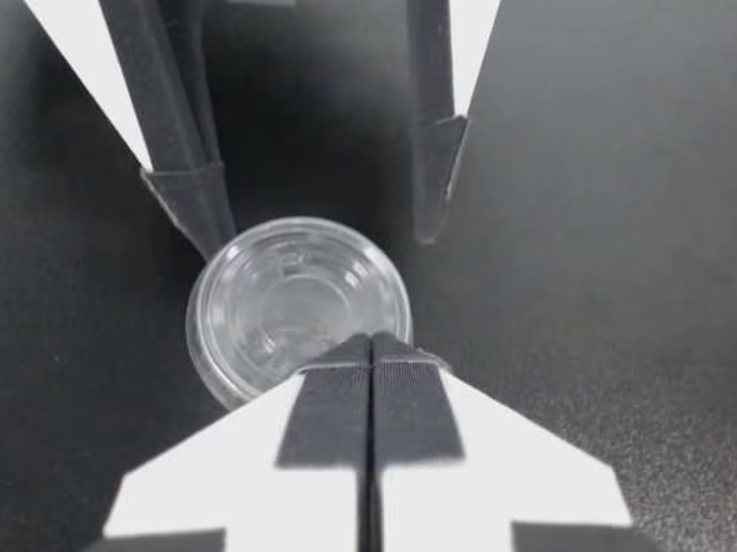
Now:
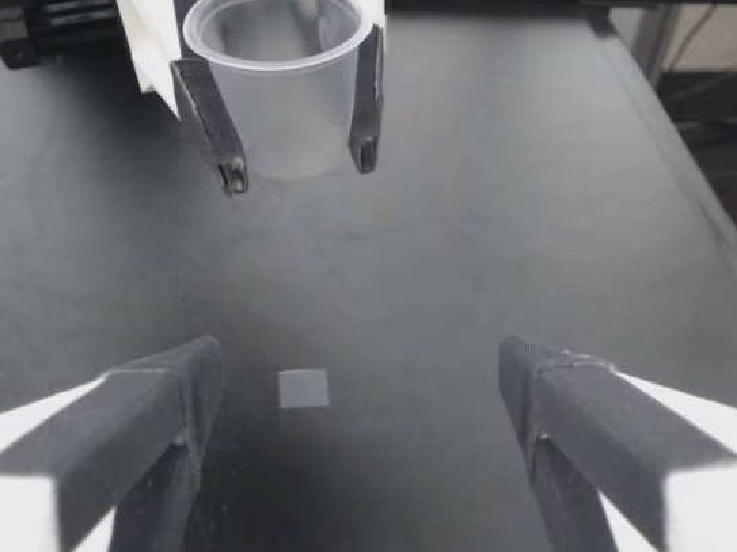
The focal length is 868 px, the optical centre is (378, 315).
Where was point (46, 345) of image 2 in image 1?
out of view
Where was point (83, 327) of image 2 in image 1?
out of view
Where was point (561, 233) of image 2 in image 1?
out of view
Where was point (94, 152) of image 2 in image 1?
out of view
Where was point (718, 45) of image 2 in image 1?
out of view
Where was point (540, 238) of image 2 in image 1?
out of view
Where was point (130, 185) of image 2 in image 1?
out of view
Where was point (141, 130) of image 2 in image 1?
out of view
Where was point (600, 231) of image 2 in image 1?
out of view
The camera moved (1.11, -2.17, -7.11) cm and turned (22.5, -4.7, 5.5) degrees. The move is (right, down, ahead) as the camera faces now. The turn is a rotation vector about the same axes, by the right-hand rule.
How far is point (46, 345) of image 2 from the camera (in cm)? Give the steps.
Same point in image 1: out of view, so can't triangulate
Depth ~ 32.9 cm
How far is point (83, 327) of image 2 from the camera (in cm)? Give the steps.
Same point in image 1: out of view, so can't triangulate
Depth ~ 33.6 cm
